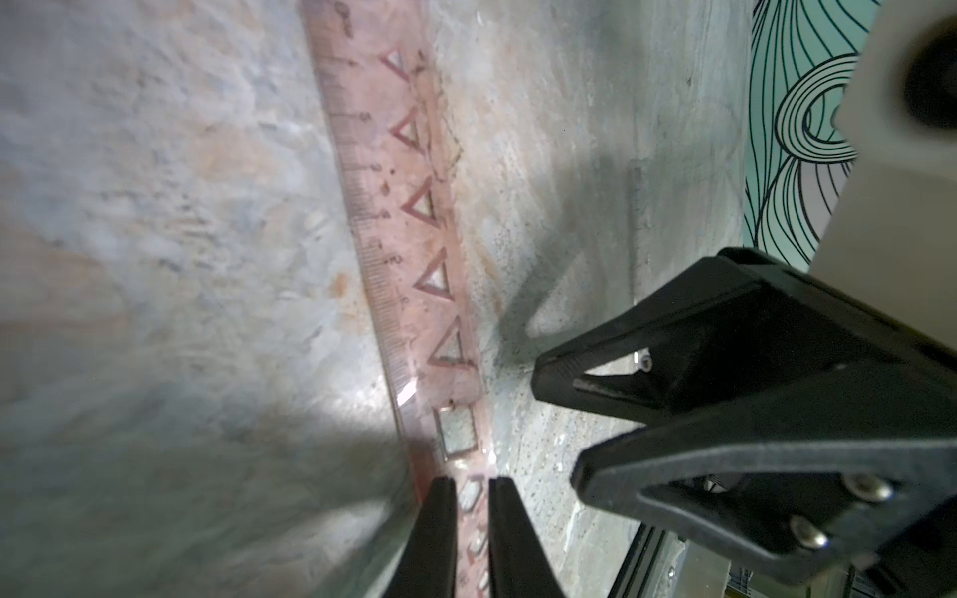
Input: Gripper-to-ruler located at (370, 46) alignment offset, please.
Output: 2.3 cm to the left / 10.3 cm up
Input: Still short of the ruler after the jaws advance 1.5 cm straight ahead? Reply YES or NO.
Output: YES
